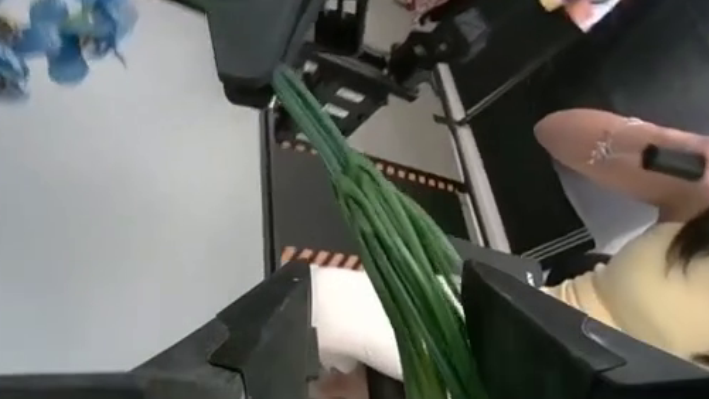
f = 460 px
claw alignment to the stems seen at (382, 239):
Left by 0.2 centimeters and up by 1.3 centimeters
